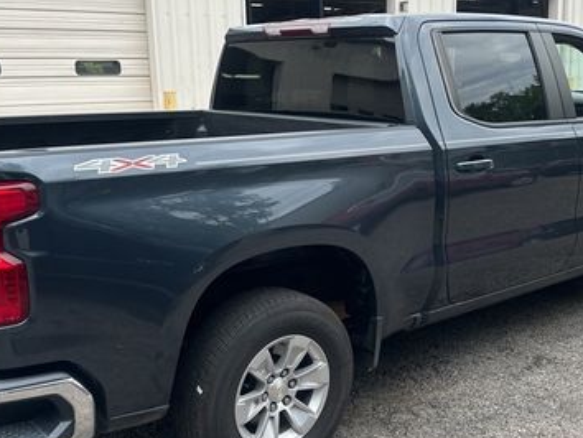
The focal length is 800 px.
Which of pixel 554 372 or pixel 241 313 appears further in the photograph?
pixel 554 372

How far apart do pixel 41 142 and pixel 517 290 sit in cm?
269

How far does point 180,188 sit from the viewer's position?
9.23 feet

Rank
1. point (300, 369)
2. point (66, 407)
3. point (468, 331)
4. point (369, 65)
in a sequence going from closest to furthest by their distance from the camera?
point (66, 407)
point (300, 369)
point (369, 65)
point (468, 331)

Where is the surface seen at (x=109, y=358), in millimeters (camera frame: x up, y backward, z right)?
(-474, -2747, -618)

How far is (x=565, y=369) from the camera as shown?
4255 millimetres

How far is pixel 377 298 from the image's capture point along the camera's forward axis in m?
3.51

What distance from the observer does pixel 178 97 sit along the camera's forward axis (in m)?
10.2

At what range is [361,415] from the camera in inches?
150

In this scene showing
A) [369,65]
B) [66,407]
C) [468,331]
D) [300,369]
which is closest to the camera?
[66,407]

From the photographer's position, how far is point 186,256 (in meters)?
2.83

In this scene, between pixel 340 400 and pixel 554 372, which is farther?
pixel 554 372

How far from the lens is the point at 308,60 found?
4.27 metres

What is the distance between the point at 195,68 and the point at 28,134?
20.3 feet

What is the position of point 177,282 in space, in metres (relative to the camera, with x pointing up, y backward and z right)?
(-0.22, -2.82, -0.40)

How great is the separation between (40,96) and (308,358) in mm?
7238

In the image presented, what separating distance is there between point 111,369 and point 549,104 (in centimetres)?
282

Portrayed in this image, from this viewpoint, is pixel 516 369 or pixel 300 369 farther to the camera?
pixel 516 369

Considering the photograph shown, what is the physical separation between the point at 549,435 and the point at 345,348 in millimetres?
1037

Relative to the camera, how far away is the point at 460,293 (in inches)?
155

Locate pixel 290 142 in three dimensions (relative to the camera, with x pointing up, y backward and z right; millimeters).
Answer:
(305, -3196, -2)

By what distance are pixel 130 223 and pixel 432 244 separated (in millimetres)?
1550

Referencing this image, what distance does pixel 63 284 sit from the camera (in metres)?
2.60
